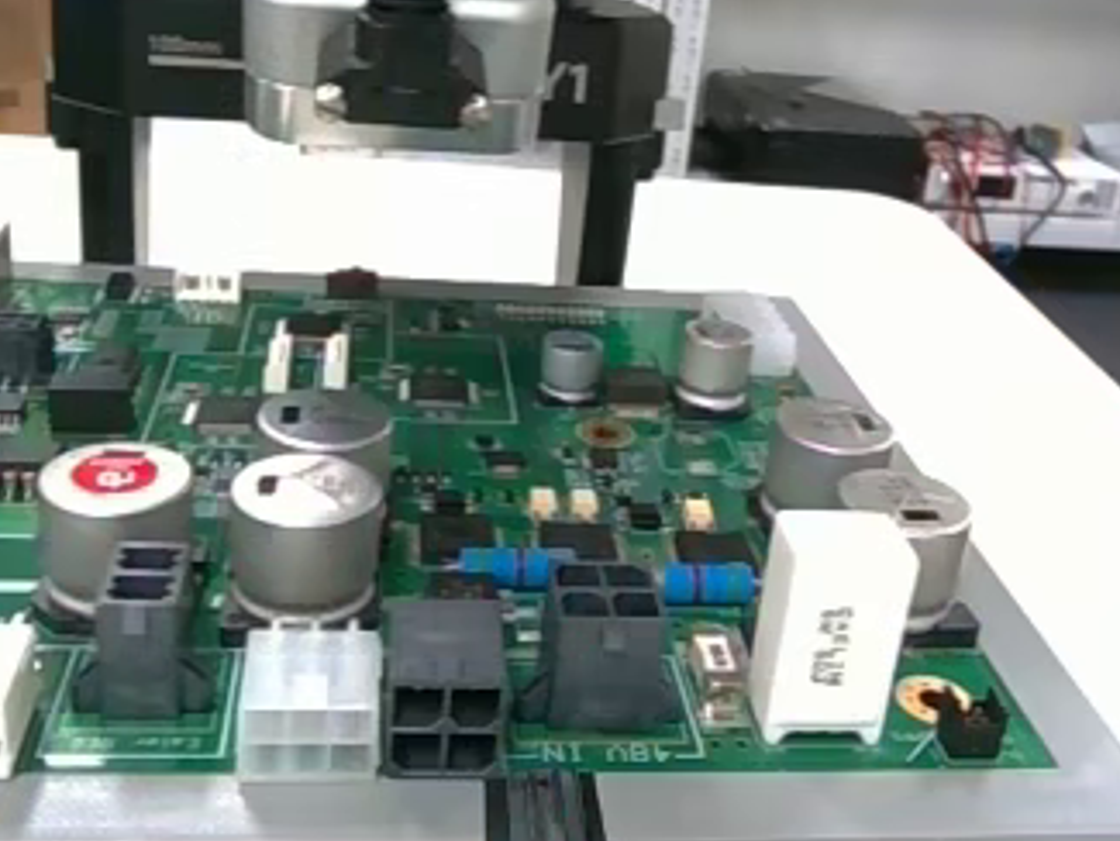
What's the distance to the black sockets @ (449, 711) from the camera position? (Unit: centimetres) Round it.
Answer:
about 14 centimetres
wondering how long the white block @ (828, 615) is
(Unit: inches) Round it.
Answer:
about 1 inch
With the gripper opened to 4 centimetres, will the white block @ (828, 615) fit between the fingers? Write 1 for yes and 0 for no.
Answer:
1
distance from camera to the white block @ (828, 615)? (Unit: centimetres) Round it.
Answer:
about 15 centimetres
